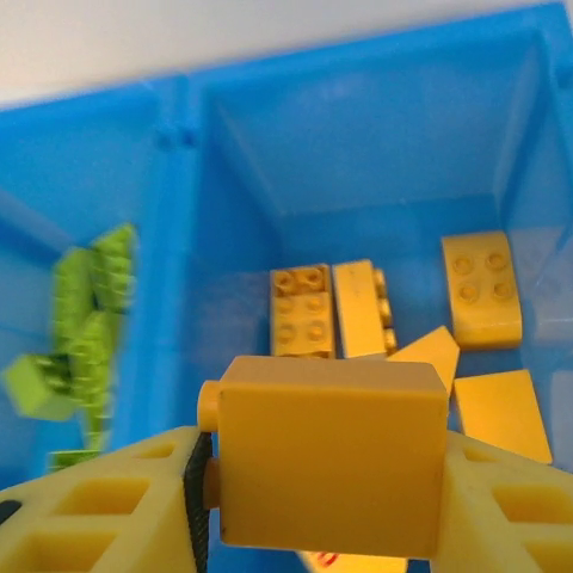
the green lego at x=38, y=382 broader than 6 cm
A. No
B. Yes

A.

How wide should I open the fingers to get around the orange lego at x=486, y=313?
A. 3.2 cm
B. 6.9 cm
C. 4.7 cm

A.

Give the true size of the orange lego at x=486, y=313 along its longest axis.
A. 6.0 cm
B. 12.2 cm

A.

Measure the orange lego at x=486, y=313 to the green lego at x=38, y=382, straight line.
A. 5.2 cm
B. 14.4 cm
C. 8.7 cm
D. 23.9 cm

D.

Which is closer: the square orange-yellow brick at x=499, y=411, the green lego at x=38, y=382?
A. the green lego
B. the square orange-yellow brick

B.

